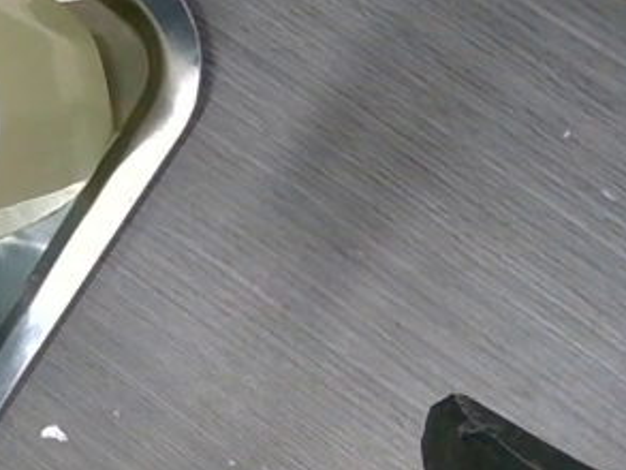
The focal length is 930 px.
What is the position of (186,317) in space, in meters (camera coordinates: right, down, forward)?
(-0.044, 0.028, 0.314)

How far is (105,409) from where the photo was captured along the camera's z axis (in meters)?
0.32

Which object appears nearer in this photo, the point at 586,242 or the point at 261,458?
the point at 586,242

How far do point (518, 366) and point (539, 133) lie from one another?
0.236ft

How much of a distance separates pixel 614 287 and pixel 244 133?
0.12m

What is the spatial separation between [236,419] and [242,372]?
0.02 meters

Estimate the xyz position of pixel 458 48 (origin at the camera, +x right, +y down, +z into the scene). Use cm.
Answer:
(4.2, -5.5, 28.7)

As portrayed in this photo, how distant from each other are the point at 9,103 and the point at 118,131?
97 millimetres

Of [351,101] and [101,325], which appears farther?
[101,325]

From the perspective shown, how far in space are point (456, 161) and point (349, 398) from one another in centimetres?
8.4

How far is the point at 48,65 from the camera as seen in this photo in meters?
0.23

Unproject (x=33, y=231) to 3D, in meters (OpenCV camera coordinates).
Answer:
(-0.099, -0.001, 0.317)

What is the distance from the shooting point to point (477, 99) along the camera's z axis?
0.29 m

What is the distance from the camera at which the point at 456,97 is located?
29.0cm

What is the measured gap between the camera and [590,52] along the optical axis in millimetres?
282

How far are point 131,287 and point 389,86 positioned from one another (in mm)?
109

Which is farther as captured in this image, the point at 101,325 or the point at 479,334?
the point at 101,325

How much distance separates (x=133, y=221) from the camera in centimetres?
31.3

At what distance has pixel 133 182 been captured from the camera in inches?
12.02

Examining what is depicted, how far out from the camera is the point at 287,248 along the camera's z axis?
0.30 metres

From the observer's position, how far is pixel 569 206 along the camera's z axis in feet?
0.95
